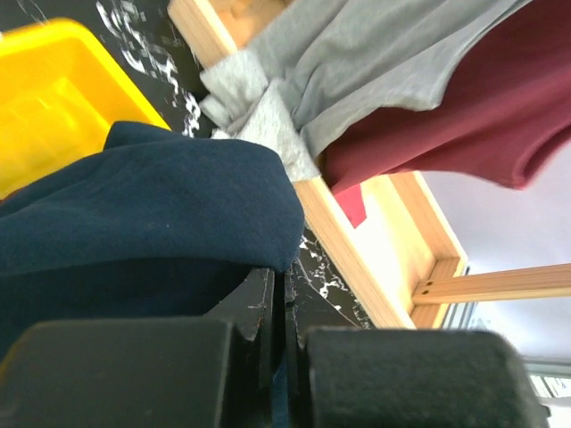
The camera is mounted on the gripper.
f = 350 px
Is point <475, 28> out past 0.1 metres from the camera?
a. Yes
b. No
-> a
